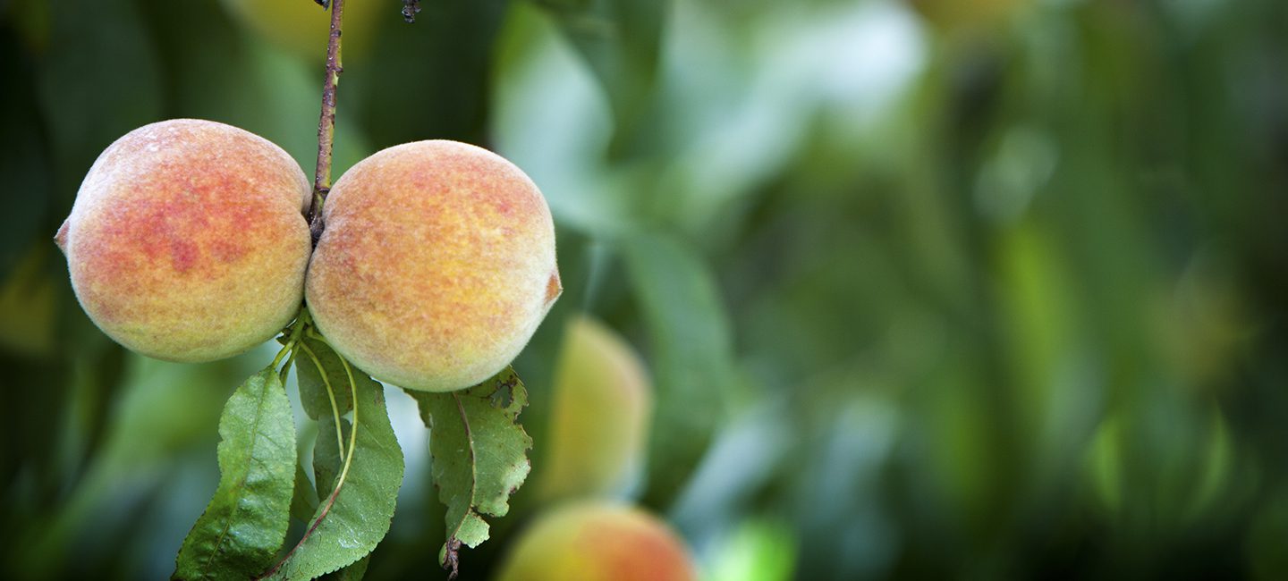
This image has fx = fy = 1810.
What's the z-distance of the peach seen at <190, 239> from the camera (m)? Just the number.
0.467
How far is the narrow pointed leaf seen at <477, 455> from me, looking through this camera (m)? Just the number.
0.509
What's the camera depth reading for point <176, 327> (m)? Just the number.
0.471
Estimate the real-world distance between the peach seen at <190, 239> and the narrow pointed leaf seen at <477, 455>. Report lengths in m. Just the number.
0.101
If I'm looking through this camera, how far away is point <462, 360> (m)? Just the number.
0.473
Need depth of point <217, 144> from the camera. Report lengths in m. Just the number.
0.479
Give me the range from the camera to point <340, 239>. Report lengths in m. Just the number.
0.481
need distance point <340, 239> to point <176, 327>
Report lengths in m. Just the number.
0.048
